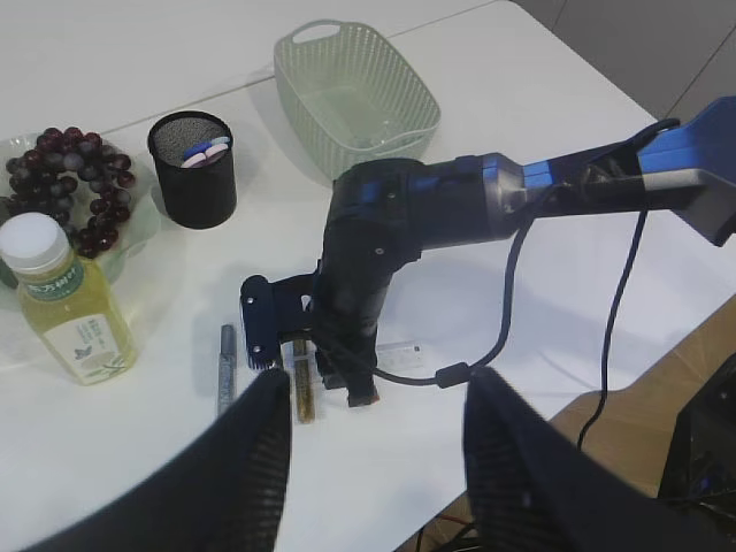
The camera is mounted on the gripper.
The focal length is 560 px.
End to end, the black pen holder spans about 13 centimetres.
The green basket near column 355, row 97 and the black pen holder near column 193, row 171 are 32 centimetres apart.
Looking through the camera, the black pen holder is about 56 centimetres away.
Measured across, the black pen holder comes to 8 centimetres.
